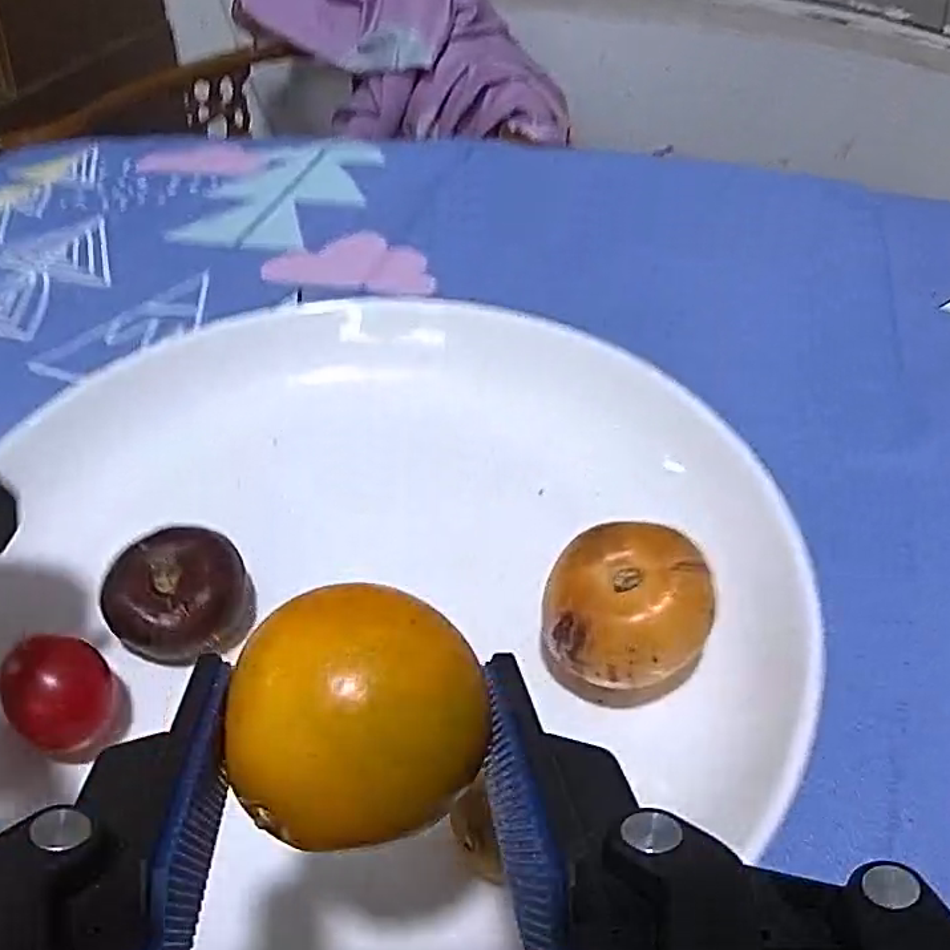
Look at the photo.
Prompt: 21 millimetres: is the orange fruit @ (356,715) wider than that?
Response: Yes

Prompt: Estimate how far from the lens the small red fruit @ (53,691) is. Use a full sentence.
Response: Along the camera's viewing axis, the small red fruit @ (53,691) is 191 millimetres out.

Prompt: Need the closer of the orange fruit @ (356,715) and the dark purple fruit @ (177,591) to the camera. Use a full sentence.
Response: Depth-wise, of the orange fruit @ (356,715) and the dark purple fruit @ (177,591), the nearer is the orange fruit.

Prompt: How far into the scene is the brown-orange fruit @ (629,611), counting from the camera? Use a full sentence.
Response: In camera coordinates, the brown-orange fruit @ (629,611) has a depth of 186 millimetres.

